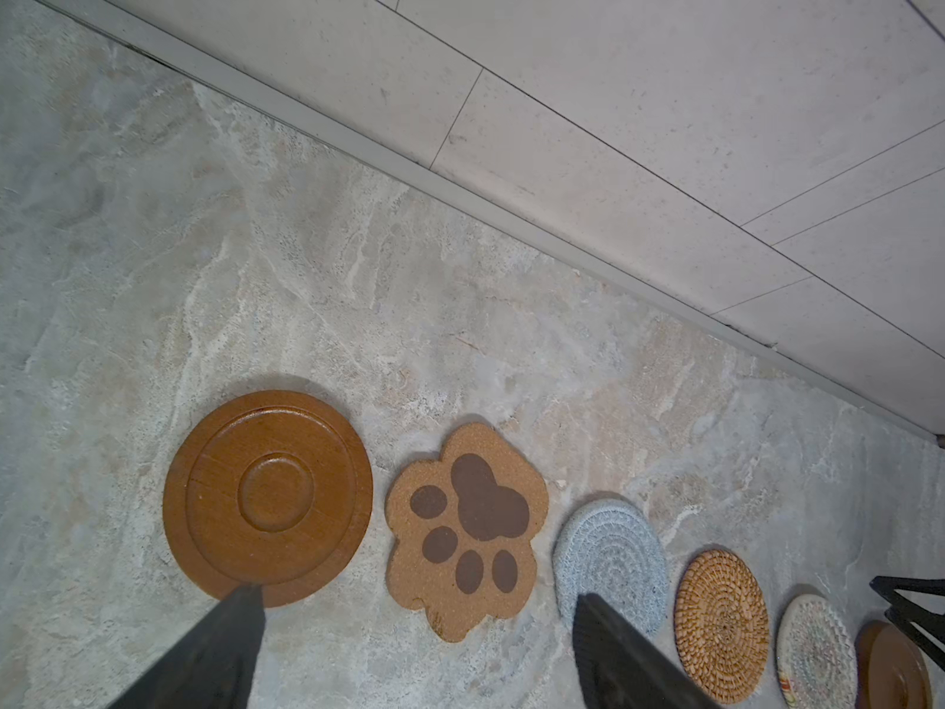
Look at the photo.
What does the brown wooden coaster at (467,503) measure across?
4.7 in.

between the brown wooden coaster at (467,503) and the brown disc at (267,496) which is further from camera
The brown wooden coaster.

